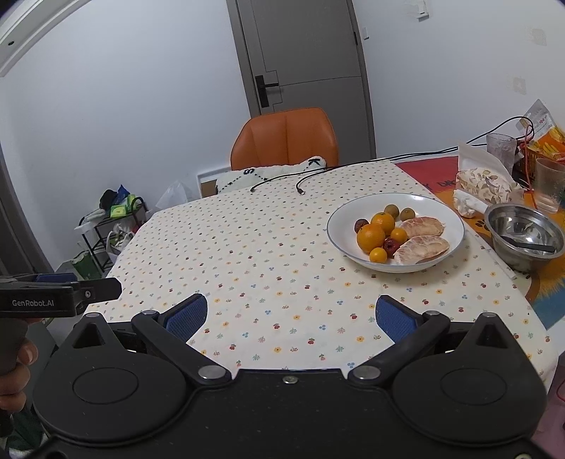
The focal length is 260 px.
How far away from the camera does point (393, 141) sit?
1590mm

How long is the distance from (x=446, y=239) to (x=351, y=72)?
5.807 feet

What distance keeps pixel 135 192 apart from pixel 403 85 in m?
2.087

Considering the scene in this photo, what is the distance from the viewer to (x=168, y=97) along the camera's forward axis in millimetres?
1588

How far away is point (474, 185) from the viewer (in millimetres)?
426

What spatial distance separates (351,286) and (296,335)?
10.0cm

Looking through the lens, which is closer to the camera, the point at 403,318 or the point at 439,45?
the point at 403,318

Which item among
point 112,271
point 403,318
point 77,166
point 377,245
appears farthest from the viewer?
point 77,166

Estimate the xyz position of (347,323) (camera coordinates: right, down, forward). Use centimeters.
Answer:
(6.4, 10.3, 28.1)

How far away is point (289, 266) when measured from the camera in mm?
394

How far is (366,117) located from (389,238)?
1.736 meters

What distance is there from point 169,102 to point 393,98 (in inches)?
60.62

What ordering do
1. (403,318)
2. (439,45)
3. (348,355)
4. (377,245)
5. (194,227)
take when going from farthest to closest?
(439,45), (194,227), (377,245), (348,355), (403,318)

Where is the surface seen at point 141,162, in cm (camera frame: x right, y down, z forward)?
(-116.7, -54.9, 177.9)

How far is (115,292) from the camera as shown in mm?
186

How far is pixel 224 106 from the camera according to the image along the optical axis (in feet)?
5.528

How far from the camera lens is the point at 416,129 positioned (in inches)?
50.38

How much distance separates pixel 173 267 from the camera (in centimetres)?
44.7

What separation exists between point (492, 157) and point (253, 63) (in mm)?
1696

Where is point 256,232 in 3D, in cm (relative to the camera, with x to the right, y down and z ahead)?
(-6.6, -0.1, 50.2)

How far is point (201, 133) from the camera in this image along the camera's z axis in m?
1.758

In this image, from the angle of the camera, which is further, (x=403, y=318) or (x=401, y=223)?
(x=401, y=223)

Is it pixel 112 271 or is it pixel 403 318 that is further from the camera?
pixel 112 271
